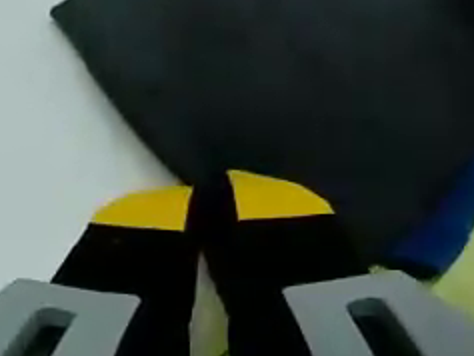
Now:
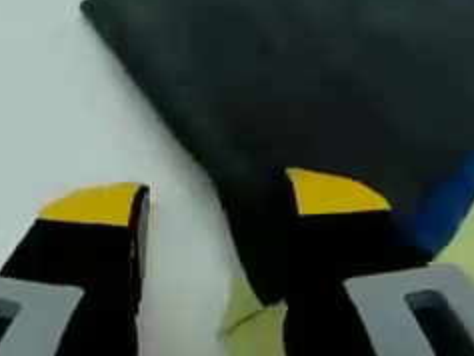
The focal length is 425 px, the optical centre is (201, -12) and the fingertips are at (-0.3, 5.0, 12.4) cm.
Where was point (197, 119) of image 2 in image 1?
[165, 121]
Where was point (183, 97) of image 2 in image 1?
[153, 100]
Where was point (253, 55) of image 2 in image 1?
[235, 50]
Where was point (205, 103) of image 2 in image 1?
[178, 104]
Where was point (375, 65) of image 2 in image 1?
[367, 57]
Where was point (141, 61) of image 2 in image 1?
[112, 65]
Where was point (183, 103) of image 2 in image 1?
[152, 106]
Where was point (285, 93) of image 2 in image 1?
[267, 93]
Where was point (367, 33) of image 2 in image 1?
[360, 18]
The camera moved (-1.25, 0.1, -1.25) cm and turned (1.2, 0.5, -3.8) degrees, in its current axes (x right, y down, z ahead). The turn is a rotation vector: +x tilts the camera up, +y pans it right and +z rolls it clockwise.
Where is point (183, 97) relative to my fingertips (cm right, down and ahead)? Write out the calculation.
Match in image 1: (153, 100)
Lens distortion: small
Corrected for the turn = (153, 100) rotated by (-1.2, -0.5, 3.8) degrees = (141, 106)
Shift in x = 141 - 183 = -42 px
Pixels from centre = 141 - 201 = -60 px
Depth = (focal length * move right - pixels from centre * move ahead) / shift = (425 * (-1.25) - (-60) * (-1.25)) / (-42) = (-531.25 - 75) / (-42) = -606.25 / (-42) = 14.4 cm
Right of the camera = (x - centre x) * depth / focal length = (183 - 201) * 14.4 / 425 = -0.6 cm
Down from the camera = (y - centre y) * depth / focal length = (97 - (-12)) * 14.4 / 425 = 3.7 cm
Offset = (right, down, depth) - fingertips = (-0.6, 3.7, 14.4) - (-0.3, 5.0, 12.4) = (-0.3, -1.3, 2.0) cm
Would closing now pinch that exact spot? no
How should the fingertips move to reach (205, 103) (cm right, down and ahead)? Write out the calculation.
Match in image 1: (178, 104)
Lens distortion: small
Corrected for the turn = (178, 104) rotated by (-1.2, -0.5, 3.8) degrees = (166, 112)
Shift in x = 166 - 205 = -39 px
Pixels from centre = 166 - 201 = -35 px
Depth = (focal length * move right - pixels from centre * move ahead) / shift = (425 * (-1.25) - (-35) * (-1.25)) / (-39) = (-531.25 - 43.75) / (-39) = -575 / (-39) = 14.7 cm
Right of the camera = (x - centre x) * depth / focal length = (205 - 201) * 14.7 / 425 = 0.1 cm
Down from the camera = (y - centre y) * depth / focal length = (103 - (-12)) * 14.7 / 425 = 4.0 cm
Offset = (right, down, depth) - fingertips = (0.1, 4.0, 14.7) - (-0.3, 5.0, 12.4) = (0.4, -1.0, 2.3) cm
Would closing now pinch that exact spot? no
